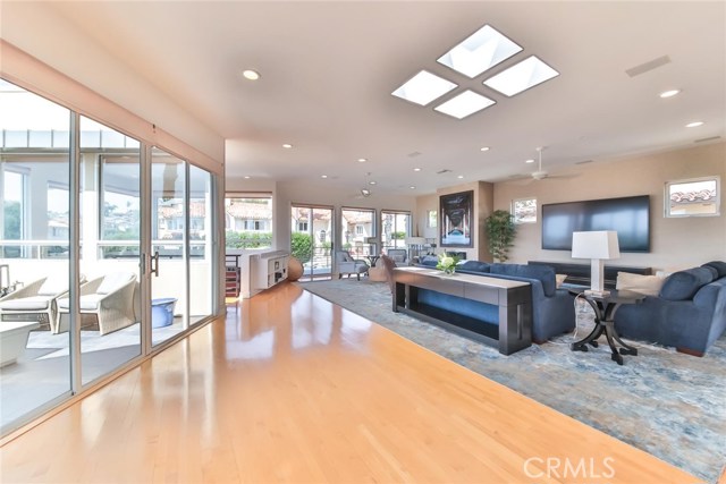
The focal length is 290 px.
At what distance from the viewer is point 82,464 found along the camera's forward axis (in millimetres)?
1562

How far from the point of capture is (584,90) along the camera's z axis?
9.84 ft

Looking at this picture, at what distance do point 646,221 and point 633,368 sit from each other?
4.41 meters

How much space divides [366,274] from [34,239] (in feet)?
24.8

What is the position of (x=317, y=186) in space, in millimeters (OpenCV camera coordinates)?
(-1427, -1726, 8883)

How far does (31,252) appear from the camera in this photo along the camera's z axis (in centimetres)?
227

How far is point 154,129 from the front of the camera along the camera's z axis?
3.03m

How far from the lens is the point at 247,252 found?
6.71 metres

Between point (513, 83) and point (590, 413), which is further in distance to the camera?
point (513, 83)

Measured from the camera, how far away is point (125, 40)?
2.27 metres

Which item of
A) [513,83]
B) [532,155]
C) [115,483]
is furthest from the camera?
[532,155]

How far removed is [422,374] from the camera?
8.50 feet

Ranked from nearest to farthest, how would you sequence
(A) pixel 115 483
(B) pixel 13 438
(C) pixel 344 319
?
(A) pixel 115 483, (B) pixel 13 438, (C) pixel 344 319

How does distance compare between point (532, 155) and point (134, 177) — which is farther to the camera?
point (532, 155)

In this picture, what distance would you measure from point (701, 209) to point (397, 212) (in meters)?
7.32

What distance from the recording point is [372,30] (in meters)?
2.14

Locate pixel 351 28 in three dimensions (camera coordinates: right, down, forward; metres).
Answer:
(-0.09, -1.58, 2.12)

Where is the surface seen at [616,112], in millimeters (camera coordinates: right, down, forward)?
(3154, -1609, 3559)

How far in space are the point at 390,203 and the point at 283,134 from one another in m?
6.51

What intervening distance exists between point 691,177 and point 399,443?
23.1 ft

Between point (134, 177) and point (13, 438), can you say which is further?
point (134, 177)

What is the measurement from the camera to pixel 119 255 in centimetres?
312

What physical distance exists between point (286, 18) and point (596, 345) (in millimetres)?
4406
